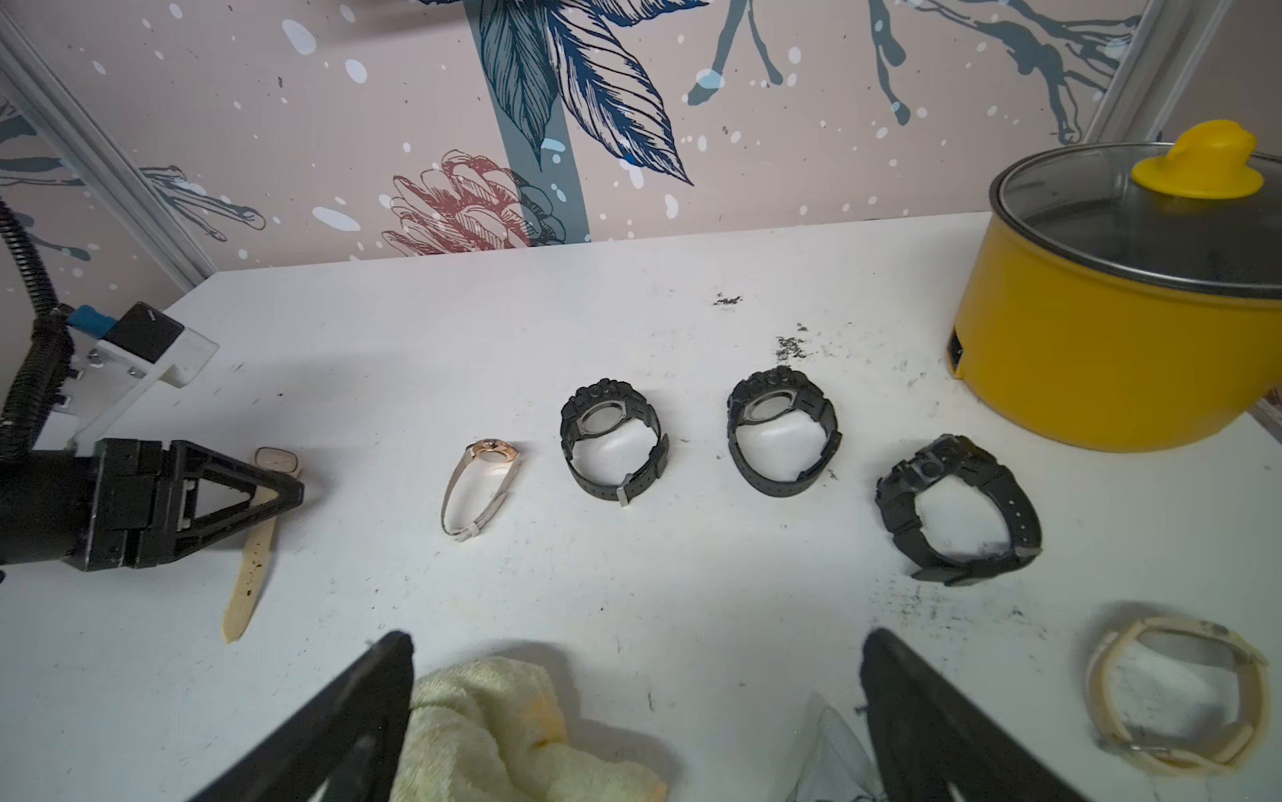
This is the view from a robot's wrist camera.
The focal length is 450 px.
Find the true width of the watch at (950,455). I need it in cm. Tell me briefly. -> Somewhere near 7.7 cm.
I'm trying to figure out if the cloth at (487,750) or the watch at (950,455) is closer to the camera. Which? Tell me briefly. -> The cloth is closer.
